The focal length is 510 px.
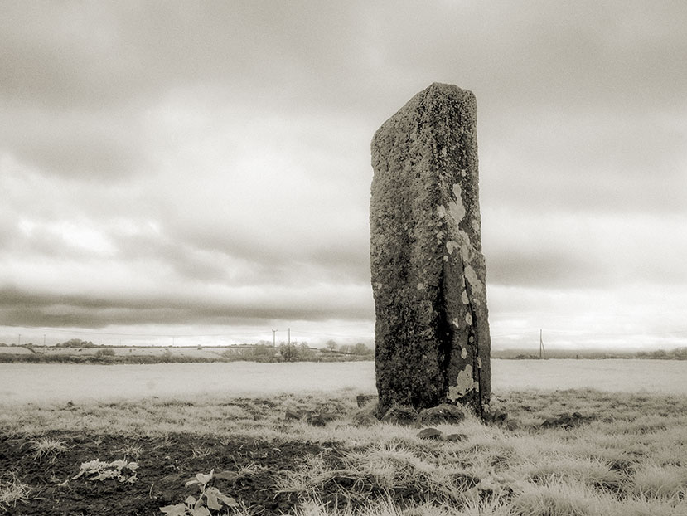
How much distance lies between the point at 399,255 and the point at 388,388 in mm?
1777

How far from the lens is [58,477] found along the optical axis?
3.52m

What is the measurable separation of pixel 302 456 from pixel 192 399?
16.3 feet

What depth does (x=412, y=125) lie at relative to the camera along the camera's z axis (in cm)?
687

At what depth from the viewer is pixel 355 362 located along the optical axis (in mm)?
20386

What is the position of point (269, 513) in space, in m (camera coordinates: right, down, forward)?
(-0.40, 1.38, 2.76)

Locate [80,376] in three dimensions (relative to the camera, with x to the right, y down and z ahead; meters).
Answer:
(-6.27, 2.82, 12.29)

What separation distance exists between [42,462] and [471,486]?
3.14m

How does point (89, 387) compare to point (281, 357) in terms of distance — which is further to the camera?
point (281, 357)

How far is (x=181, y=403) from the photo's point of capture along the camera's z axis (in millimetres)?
7696

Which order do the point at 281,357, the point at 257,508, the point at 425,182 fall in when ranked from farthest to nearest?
the point at 281,357
the point at 425,182
the point at 257,508

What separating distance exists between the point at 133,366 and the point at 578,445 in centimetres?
1555

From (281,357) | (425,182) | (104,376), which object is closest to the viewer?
(425,182)

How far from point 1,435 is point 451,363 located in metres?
4.74

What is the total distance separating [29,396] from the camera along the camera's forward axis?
26.9 ft

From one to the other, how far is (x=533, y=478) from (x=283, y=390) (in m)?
7.02

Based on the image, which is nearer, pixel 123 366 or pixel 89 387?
pixel 89 387

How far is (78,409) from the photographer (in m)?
6.75

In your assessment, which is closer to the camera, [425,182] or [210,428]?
[210,428]

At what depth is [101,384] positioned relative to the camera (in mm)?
10493

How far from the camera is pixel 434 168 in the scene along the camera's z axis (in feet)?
21.1

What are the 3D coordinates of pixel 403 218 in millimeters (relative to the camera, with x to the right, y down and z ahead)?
(824, -534, 6838)

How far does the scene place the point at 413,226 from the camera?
262 inches
